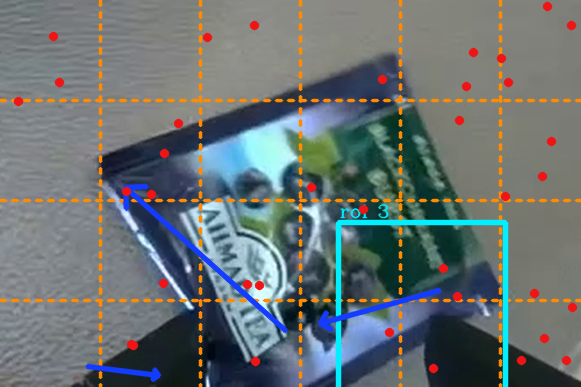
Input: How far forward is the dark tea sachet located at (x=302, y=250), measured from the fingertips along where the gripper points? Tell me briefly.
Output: Around 1.7 cm forward.
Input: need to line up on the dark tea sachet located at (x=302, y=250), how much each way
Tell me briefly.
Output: Approximately 0.5 cm left and 1.2 cm up.
